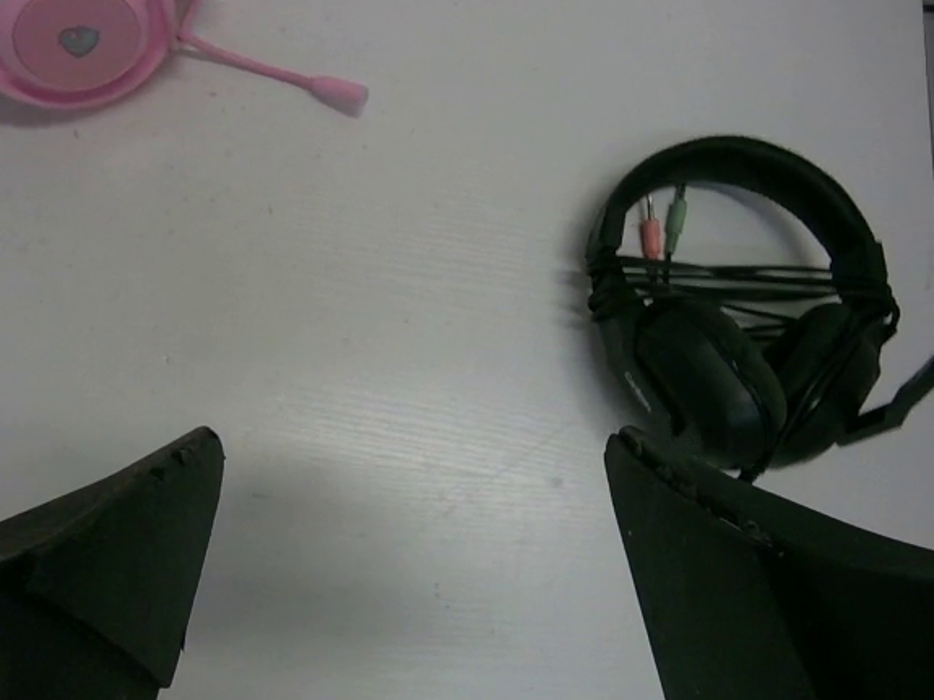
can u tell if the black headset near [748, 405] is left or right of gripper
=> My answer: right.
can u tell if the pink over-ear headphones near [51, 26] is left or right of gripper
=> My answer: left.
can u tell if the earcup near [704, 364] is left or right of gripper
=> My answer: right.
